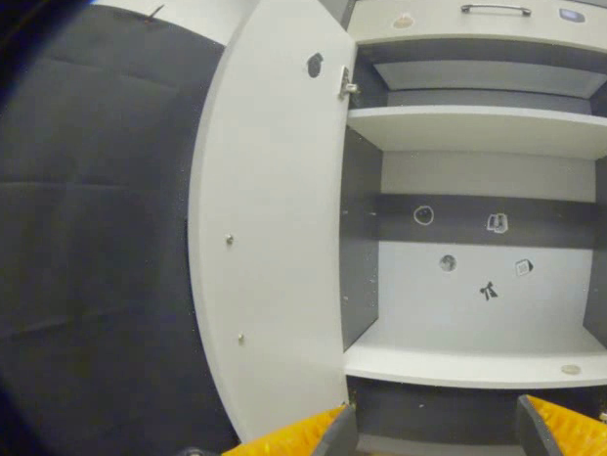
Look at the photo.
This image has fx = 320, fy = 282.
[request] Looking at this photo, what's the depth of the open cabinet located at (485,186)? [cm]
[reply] Around 58.7 centimeters.
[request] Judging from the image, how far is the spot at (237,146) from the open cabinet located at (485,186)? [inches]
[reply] Around 21.5 inches, point to point.
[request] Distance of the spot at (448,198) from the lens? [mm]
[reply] It's roughly 631 millimeters from the lens.
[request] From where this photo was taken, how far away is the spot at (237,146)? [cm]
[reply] Somewhere near 27.7 centimeters.
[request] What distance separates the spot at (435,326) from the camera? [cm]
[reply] 61.5 centimeters from the camera.
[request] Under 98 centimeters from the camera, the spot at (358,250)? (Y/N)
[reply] Y.
